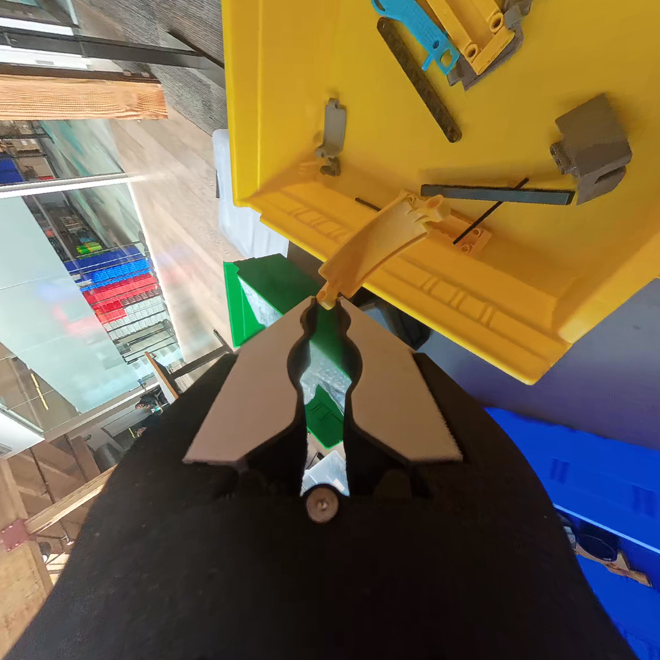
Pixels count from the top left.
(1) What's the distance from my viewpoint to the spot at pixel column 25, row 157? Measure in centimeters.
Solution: around 422.2 cm
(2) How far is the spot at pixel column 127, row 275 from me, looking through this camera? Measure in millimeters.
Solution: around 4039 mm
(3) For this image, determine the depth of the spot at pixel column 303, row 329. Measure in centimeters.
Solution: around 10.9 cm
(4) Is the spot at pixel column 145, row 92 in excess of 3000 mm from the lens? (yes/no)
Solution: no
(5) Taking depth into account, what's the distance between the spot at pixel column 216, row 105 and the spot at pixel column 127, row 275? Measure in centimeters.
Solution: around 351.2 cm
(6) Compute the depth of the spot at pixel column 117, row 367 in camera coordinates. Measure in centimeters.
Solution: around 479.3 cm
